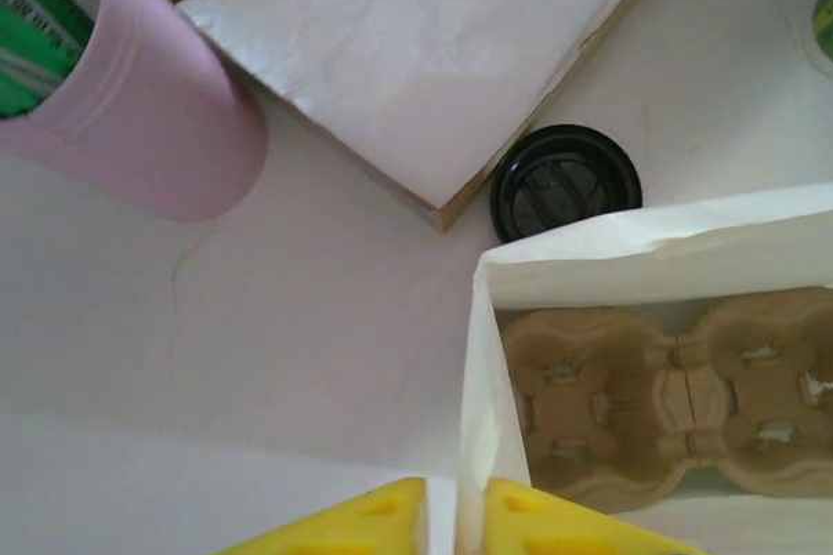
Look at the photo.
(1) If the photo were rotated 90 degrees clockwise, would the black lid at column 567, row 173 appear below or above the pink cup at column 148, row 120?
Solution: below
(2) Suppose a robot labels objects in order along a horizontal pass, and the black lid at column 567, row 173 gets an earlier label than the pink cup at column 148, row 120. Did it start at the left or right?
Solution: right
